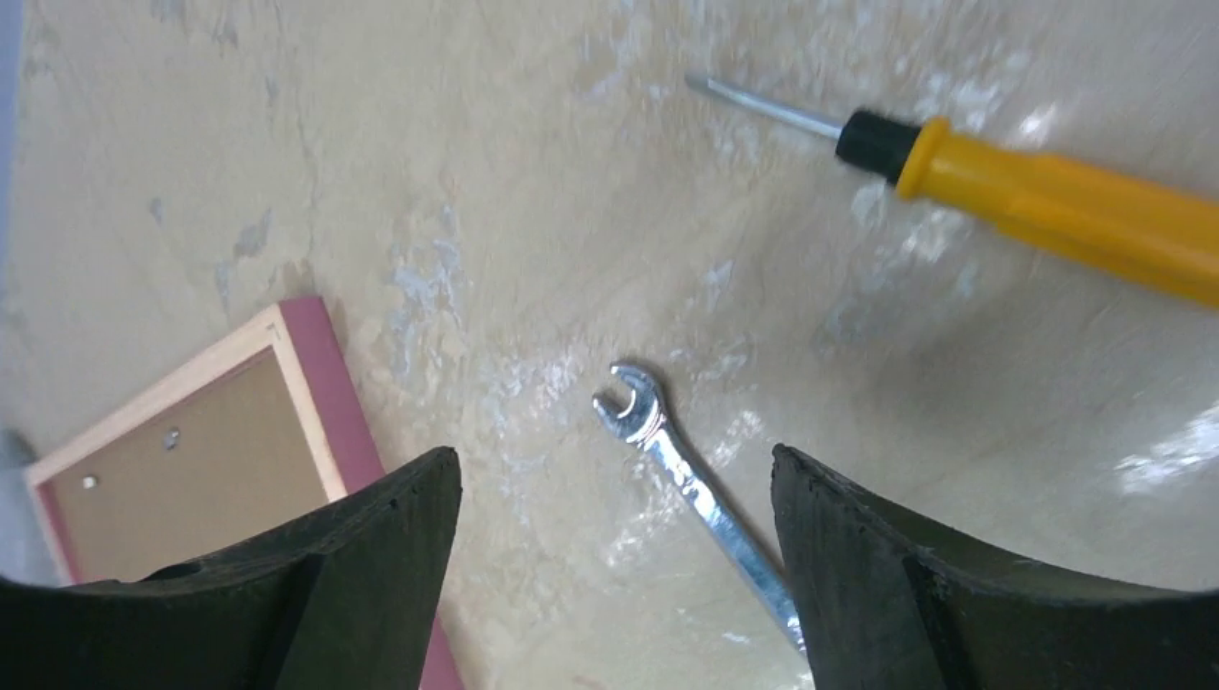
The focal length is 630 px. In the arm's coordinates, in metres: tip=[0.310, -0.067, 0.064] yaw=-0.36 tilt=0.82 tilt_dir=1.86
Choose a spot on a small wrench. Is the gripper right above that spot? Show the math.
Small wrench: at (641, 424)
Where the gripper would land: (702, 414)
Error right in the picture ≈ -0.020 m
Error up in the picture ≈ -0.006 m
Picture right, in the arm's axes = (cos(yaw), sin(yaw)) = (cos(-0.36), sin(-0.36)) = (0.936, -0.352)
Picture up, in the arm's axes = (-sin(yaw), cos(yaw)) = (0.352, 0.936)
Move = error right × picture right + error up × picture up = -0.020 × (0.936, -0.352) + (-0.006) × (0.352, 0.936) = (-0.021, 0.001) m
Target = tip + move = (0.310, -0.067) + (-0.021, 0.001) = (0.289, -0.066) m
Distance to move = √((-0.021)² + 0.001²) = 0.021 m
Lined up (within 0.02 m)? 0.021 ≥ 0.02, so no
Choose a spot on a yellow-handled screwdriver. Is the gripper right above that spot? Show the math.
Yellow-handled screwdriver: at (1098, 216)
Where the gripper would land: (702, 414)
Error right in the picture ≈ 0.089 m
Error up in the picture ≈ 0.057 m
Picture right, in the arm's axes = (cos(yaw), sin(yaw)) = (cos(-0.36), sin(-0.36)) = (0.936, -0.352)
Picture up, in the arm's axes = (-sin(yaw), cos(yaw)) = (0.352, 0.936)
Move = error right × picture right + error up × picture up = 0.089 × (0.936, -0.352) + 0.057 × (0.352, 0.936) = (0.103, 0.022) m
Target = tip + move = (0.310, -0.067) + (0.103, 0.022) = (0.413, -0.045) m
Distance to move = √(0.103² + 0.022²) = 0.105 m
Lined up (within 0.02 m)? 0.105 ≥ 0.02, so no
